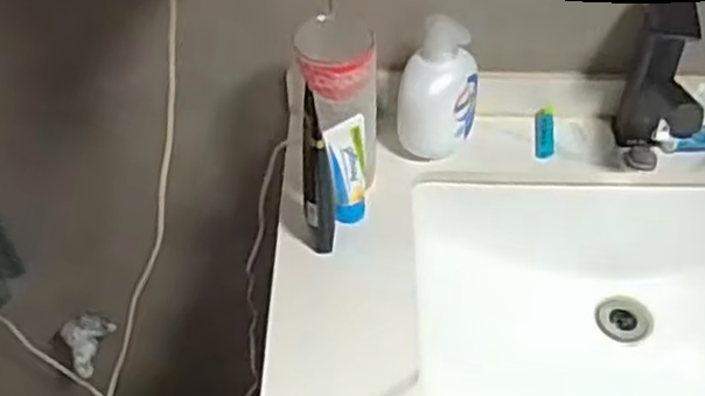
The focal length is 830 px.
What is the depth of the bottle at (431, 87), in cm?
89.9
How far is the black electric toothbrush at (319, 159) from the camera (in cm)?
77.5
